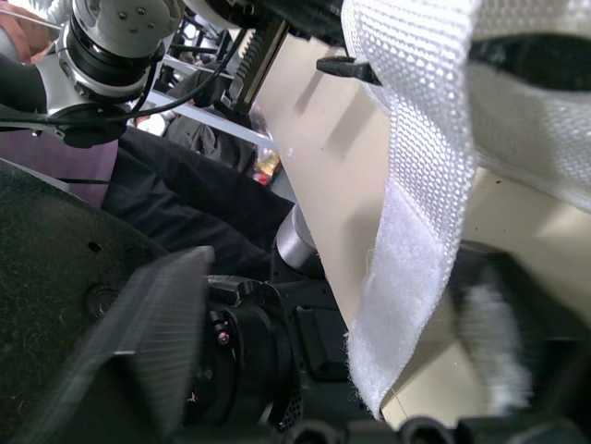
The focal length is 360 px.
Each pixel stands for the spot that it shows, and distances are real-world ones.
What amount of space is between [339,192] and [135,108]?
20.4 cm

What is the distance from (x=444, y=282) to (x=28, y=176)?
24.1 cm

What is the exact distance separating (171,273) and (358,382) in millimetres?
76

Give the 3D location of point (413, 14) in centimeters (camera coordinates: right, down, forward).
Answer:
(2.1, -3.8, 6.4)

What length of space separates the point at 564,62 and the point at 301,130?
0.15 meters

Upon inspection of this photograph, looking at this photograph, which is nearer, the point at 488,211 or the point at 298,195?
the point at 488,211

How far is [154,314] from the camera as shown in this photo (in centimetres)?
6.9

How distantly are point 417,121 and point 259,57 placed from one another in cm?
10.5

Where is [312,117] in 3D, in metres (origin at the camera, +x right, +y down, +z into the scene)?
(0.009, -0.064, 0.209)

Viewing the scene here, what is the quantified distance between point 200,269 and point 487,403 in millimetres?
79

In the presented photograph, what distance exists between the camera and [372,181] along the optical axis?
0.15 m

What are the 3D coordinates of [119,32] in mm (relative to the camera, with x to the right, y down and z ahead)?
(-109, -119, 216)

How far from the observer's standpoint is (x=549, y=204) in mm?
94

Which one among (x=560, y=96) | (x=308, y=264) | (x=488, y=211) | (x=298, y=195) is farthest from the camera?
(x=308, y=264)

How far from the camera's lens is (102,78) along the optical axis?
250 millimetres

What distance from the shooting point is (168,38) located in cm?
23.7

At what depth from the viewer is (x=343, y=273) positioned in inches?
5.70

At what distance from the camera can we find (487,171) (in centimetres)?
11.0

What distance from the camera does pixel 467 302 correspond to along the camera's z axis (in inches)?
3.43

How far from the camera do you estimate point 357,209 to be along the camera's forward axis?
15.2 centimetres

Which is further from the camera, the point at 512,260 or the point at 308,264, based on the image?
the point at 308,264

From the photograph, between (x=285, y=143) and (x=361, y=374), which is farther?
(x=285, y=143)

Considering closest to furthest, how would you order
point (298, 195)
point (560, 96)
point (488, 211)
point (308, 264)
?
point (560, 96) < point (488, 211) < point (298, 195) < point (308, 264)
